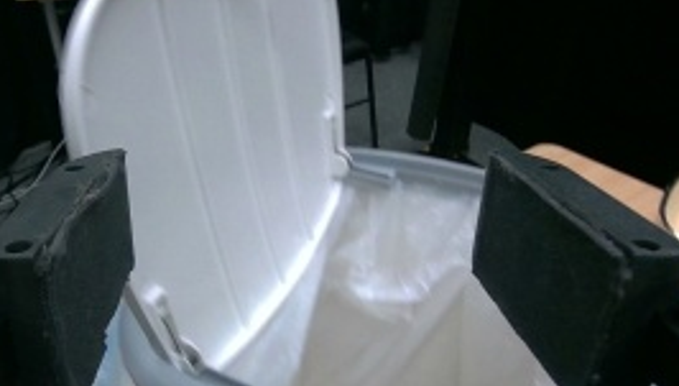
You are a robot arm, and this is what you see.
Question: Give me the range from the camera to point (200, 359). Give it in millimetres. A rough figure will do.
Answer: I'd say 187 millimeters.

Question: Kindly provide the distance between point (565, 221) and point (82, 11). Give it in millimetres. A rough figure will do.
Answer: 124 millimeters

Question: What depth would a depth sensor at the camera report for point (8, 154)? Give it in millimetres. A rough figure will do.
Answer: 1991 millimeters or so.

